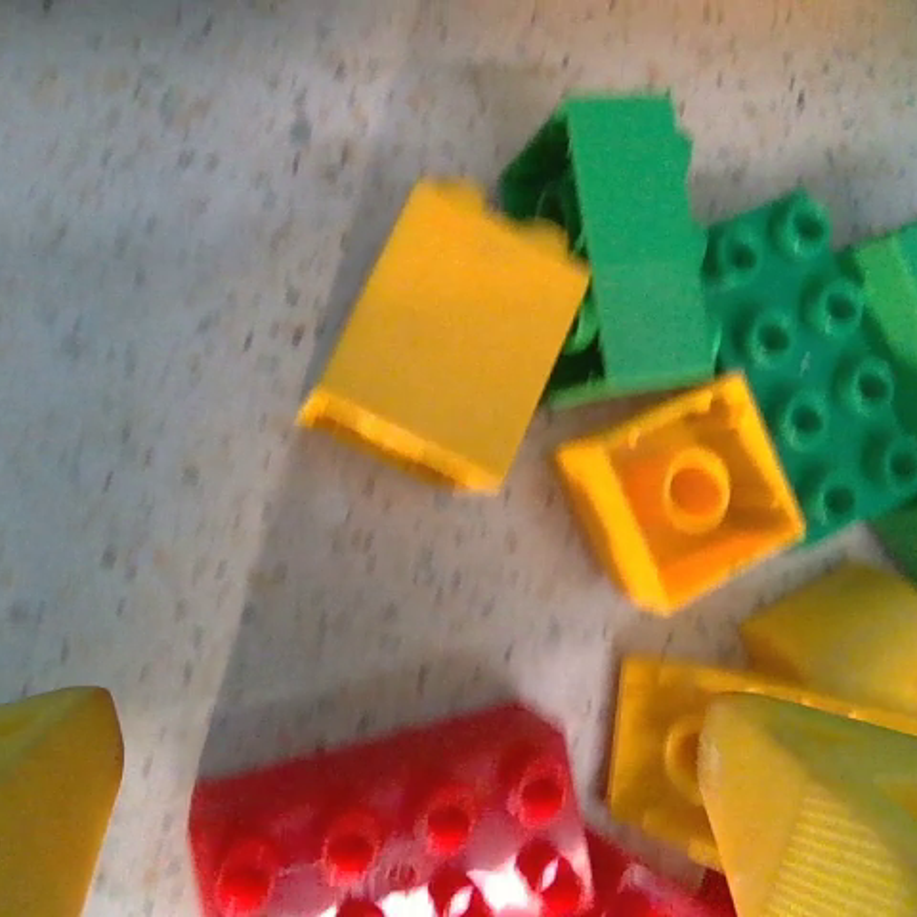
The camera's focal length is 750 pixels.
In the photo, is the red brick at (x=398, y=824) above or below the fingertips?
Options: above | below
below
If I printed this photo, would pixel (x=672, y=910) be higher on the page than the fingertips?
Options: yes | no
no
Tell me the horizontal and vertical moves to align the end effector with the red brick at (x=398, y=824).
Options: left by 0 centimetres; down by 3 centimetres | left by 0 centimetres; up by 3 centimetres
left by 0 centimetres; down by 3 centimetres
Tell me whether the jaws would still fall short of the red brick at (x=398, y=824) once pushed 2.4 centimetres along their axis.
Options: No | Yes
No
